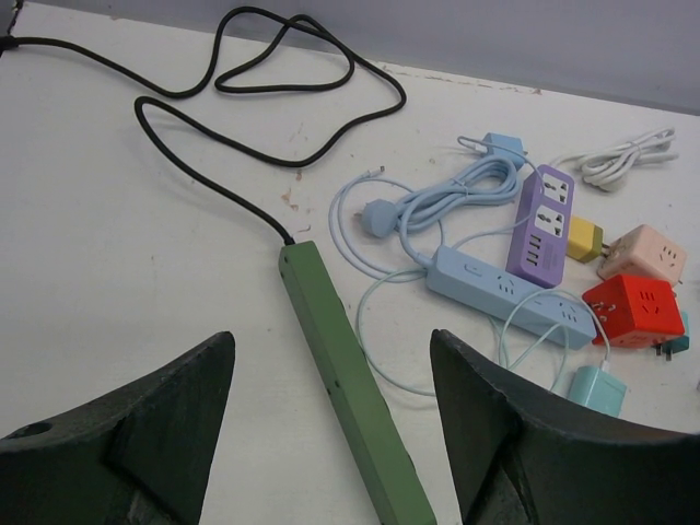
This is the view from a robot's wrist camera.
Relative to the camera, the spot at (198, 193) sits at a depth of 16 inches.
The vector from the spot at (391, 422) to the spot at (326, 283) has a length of 5 inches.
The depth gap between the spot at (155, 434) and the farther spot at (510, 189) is 16 inches.
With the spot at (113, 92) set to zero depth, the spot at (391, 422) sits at -5 inches.
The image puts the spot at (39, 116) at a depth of 16 inches.
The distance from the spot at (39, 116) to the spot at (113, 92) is 3 inches.
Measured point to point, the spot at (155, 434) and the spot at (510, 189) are 19 inches apart.
